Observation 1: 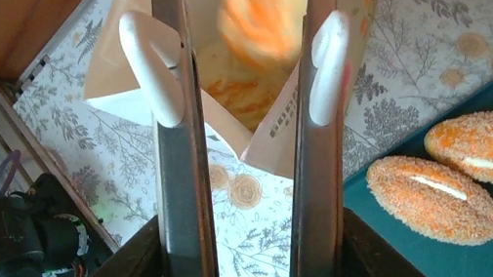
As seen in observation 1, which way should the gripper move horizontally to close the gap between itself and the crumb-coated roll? right
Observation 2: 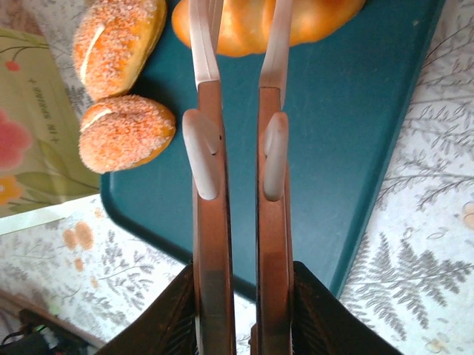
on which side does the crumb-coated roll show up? left
